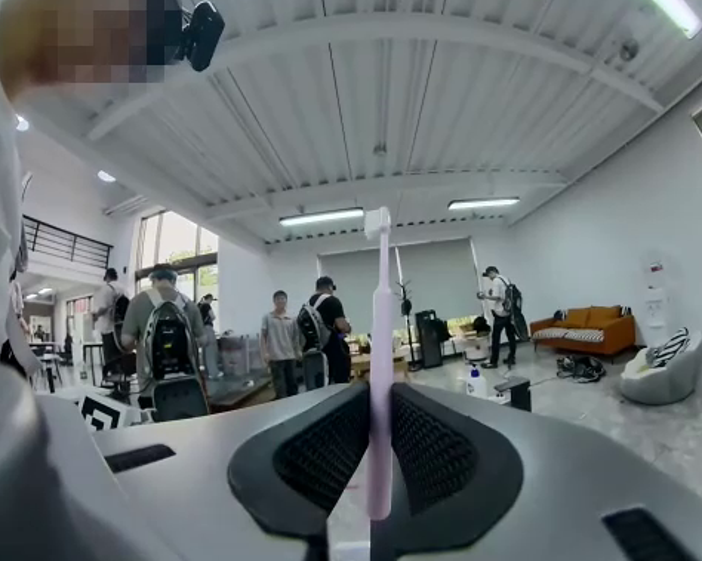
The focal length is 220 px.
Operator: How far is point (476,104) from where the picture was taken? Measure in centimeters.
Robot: 152.5
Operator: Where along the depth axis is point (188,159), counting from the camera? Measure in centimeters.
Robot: 197.1
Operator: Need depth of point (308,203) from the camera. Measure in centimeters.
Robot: 291.5
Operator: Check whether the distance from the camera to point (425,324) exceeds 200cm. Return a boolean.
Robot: true
